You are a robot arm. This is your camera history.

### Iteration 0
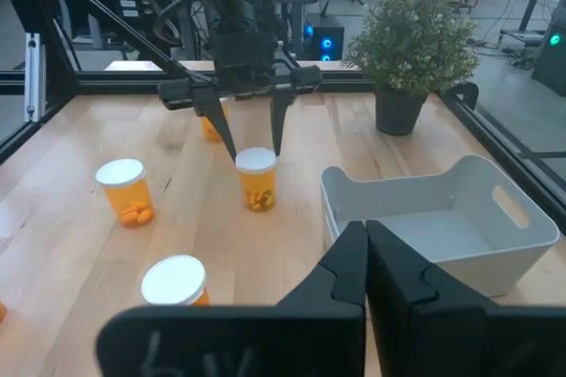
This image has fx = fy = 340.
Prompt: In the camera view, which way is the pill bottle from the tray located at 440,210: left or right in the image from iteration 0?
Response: left


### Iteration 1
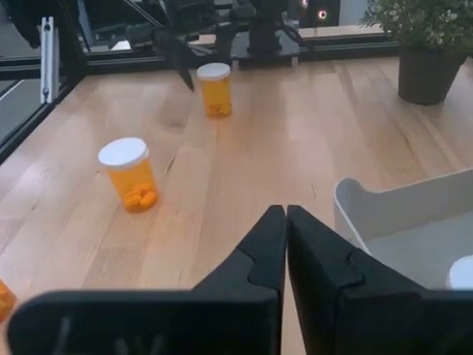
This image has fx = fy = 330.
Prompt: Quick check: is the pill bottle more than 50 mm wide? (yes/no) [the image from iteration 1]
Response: no

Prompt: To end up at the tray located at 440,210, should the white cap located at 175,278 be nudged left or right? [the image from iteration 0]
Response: right

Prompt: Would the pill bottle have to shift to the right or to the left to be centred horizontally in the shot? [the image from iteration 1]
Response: right

